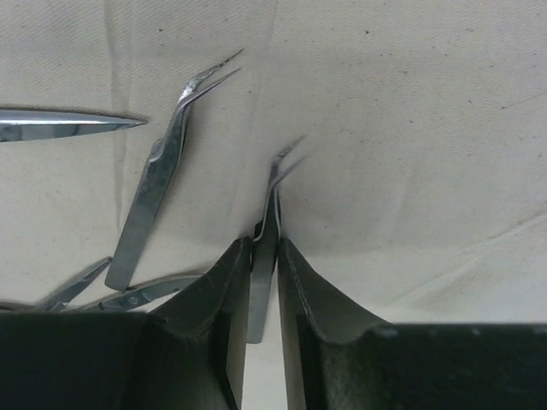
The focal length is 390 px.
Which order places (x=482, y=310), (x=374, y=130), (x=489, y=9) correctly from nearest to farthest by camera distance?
1. (x=489, y=9)
2. (x=374, y=130)
3. (x=482, y=310)

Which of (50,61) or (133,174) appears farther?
(133,174)

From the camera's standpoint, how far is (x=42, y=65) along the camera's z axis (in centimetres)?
10.3

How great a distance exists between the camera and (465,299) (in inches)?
6.54

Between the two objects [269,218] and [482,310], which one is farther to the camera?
[482,310]

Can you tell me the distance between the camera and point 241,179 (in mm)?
127

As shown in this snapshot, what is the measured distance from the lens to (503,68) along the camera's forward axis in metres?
0.102

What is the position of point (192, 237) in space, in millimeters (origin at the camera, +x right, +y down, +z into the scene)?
(-30, 12, 146)

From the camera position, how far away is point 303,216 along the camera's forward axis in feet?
0.452

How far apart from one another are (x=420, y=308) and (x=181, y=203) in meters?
0.112

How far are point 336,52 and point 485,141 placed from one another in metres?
0.053

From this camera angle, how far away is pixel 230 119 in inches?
4.47

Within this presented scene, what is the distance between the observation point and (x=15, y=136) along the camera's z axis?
116 mm

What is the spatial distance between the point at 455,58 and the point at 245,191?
0.072m

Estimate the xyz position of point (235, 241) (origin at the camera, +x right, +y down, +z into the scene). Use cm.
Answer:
(-1.4, 1.3, 14.3)

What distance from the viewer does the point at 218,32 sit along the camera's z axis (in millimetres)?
97

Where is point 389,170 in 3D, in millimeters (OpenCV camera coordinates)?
(37, -11, 124)

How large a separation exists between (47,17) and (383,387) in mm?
110

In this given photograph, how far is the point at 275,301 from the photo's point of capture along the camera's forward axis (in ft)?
0.565

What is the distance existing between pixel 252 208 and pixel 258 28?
60 millimetres

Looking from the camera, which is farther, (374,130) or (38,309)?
(38,309)

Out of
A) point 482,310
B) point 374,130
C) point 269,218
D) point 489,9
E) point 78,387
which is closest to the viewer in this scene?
point 78,387

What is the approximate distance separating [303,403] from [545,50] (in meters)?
0.102
